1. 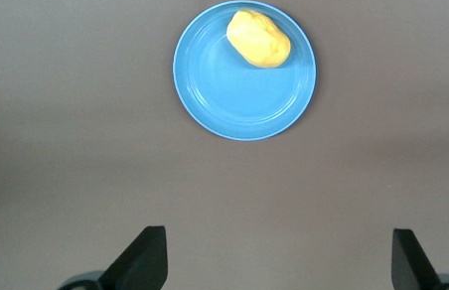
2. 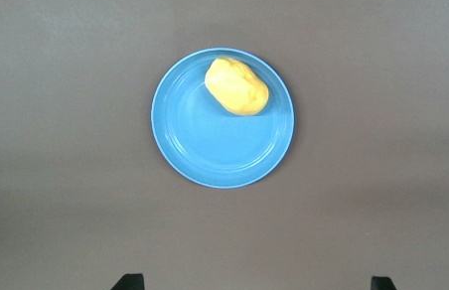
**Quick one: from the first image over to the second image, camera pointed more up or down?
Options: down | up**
up

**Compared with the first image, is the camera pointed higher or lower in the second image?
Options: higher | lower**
higher

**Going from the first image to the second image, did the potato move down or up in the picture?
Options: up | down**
down

